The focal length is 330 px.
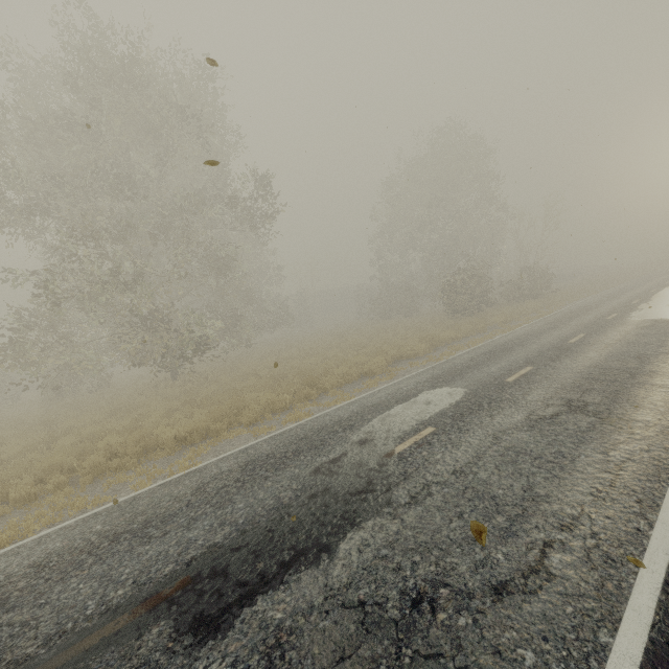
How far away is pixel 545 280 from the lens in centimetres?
2947

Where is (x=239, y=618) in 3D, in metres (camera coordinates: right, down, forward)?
(-0.97, 2.91, 3.43)

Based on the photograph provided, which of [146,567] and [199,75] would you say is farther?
[199,75]

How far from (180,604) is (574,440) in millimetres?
6261

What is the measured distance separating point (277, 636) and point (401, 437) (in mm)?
4262

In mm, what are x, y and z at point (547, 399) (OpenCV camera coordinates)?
(4779, 1468, 7516)

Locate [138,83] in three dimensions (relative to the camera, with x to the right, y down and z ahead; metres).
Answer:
(-8.18, -10.49, 13.95)

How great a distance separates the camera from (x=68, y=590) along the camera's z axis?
4.28m

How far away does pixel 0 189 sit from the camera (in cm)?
1329

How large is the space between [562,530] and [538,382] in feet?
18.4

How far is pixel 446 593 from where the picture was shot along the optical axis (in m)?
3.35

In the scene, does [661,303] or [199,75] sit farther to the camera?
[199,75]

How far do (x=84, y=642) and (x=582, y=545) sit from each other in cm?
539

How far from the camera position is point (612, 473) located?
15.6ft

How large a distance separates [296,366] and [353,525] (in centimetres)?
1277

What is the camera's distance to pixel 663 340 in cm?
1061

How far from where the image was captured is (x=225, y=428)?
9820 mm

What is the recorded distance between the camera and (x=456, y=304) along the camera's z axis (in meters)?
24.5

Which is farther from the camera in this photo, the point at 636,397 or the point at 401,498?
the point at 636,397

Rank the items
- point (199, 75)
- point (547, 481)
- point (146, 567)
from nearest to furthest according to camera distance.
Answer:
point (146, 567), point (547, 481), point (199, 75)

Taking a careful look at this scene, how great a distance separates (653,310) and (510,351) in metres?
8.59

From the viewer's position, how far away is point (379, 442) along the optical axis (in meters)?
6.86

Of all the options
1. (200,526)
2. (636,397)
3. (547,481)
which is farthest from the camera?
(636,397)
